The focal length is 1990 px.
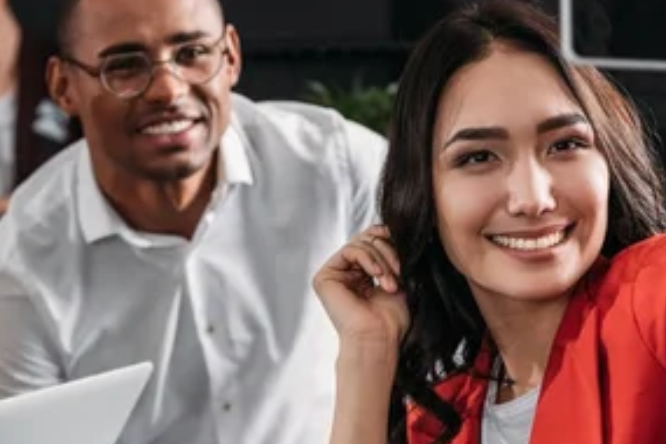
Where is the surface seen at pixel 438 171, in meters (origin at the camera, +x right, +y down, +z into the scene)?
(0.10, -0.05, 1.88)

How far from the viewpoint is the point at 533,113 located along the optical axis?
183 centimetres

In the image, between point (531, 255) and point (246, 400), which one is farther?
point (246, 400)

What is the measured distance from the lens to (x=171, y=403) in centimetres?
306

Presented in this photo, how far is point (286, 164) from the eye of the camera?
3129mm

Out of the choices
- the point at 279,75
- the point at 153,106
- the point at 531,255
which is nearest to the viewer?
the point at 531,255

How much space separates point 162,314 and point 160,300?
0.02 metres

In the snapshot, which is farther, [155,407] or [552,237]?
[155,407]

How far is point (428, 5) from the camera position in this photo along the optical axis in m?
6.65

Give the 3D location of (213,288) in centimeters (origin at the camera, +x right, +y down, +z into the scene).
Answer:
(-18, 10, 307)

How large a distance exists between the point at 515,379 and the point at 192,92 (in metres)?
1.18

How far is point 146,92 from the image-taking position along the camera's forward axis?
2.96m

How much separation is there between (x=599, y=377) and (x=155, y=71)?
4.40ft

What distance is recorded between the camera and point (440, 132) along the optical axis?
189cm

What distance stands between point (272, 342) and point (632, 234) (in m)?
1.29

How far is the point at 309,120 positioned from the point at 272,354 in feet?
1.33

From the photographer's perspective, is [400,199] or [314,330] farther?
[314,330]

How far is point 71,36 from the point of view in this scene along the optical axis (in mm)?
3061

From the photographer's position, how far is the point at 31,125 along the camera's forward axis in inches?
233

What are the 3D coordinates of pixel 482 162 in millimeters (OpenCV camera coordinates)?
(137, -55, 1849)

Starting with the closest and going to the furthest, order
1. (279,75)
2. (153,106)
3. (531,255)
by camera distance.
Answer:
(531,255) → (153,106) → (279,75)

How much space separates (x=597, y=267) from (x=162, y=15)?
1282 millimetres

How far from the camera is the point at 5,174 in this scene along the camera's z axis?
6.01 m
